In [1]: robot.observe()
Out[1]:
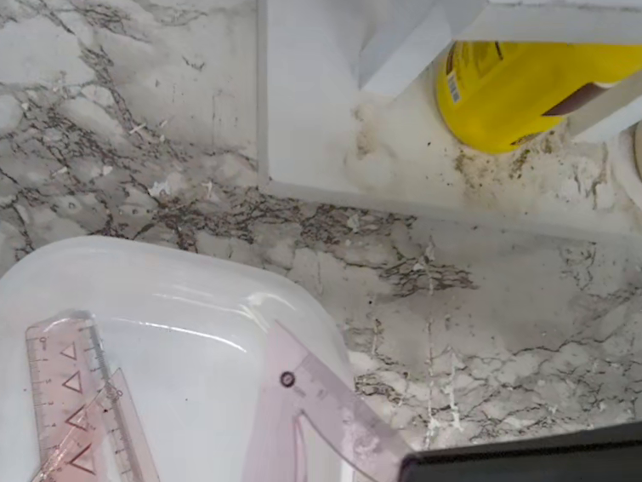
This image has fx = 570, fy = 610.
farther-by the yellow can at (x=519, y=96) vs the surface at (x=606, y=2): 12.2cm.
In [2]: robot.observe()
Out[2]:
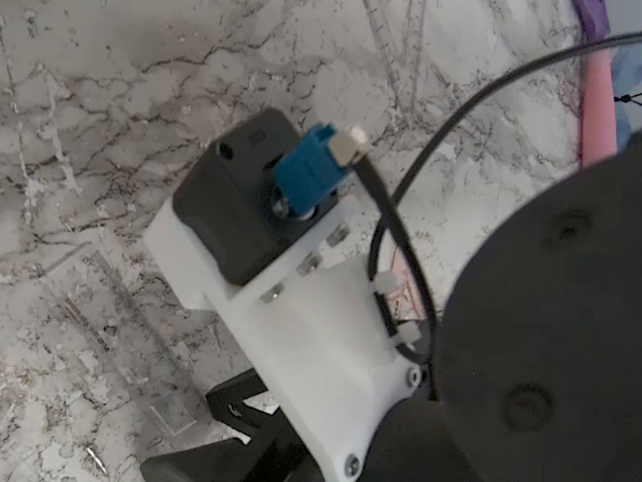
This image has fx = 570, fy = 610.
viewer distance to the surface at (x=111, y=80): 25.3cm.
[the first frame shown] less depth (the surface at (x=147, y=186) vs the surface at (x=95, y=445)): The surface at (x=95, y=445).
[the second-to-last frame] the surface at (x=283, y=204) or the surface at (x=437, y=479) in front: The surface at (x=437, y=479).
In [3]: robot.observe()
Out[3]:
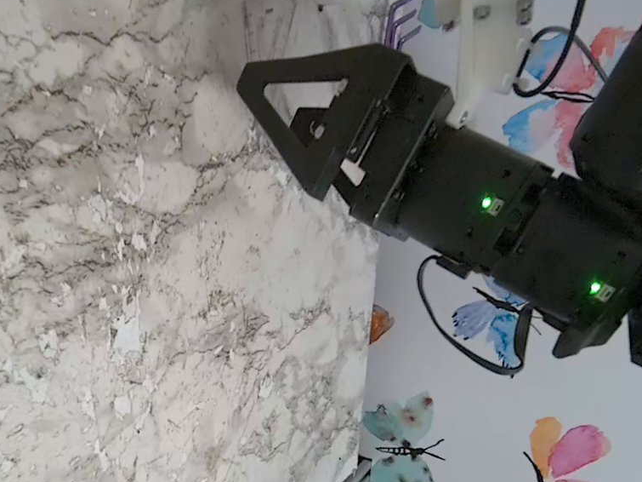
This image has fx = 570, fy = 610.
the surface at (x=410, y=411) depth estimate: 76.4cm.
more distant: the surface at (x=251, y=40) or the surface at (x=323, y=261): The surface at (x=323, y=261).
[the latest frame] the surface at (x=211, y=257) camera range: 37.1cm.
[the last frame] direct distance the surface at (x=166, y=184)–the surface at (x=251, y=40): 13.1cm.
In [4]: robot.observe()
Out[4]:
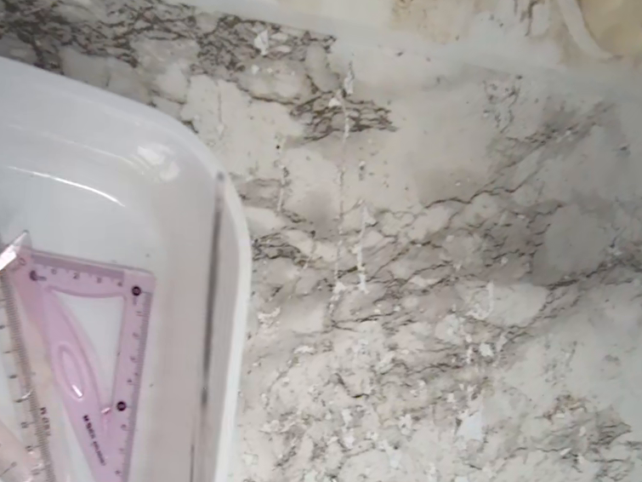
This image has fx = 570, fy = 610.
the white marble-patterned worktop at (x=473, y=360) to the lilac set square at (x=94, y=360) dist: 24.9cm.
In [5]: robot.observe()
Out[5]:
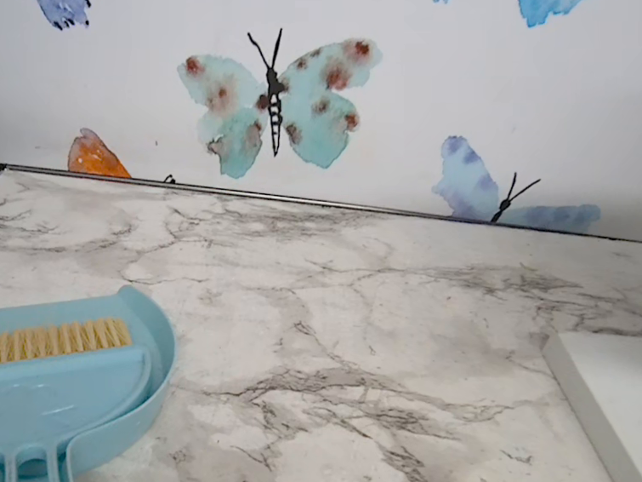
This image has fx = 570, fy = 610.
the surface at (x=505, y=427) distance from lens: 30.2cm.
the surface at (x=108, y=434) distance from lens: 22.0cm.
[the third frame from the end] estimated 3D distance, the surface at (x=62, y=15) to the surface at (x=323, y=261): 35.4cm.
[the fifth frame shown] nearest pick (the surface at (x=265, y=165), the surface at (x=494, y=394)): The surface at (x=494, y=394).
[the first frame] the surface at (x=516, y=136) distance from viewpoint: 38.8cm.
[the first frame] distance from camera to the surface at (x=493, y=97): 37.1cm.
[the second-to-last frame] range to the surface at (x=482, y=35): 38.0cm.
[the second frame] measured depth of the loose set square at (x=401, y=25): 41.7cm.
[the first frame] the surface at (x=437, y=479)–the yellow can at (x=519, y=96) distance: 27.2cm.
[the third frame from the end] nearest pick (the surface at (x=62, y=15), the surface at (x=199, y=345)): The surface at (x=62, y=15).
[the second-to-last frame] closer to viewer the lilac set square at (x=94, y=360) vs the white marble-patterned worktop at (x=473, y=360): The lilac set square.
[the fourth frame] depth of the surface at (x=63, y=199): 23.9cm.
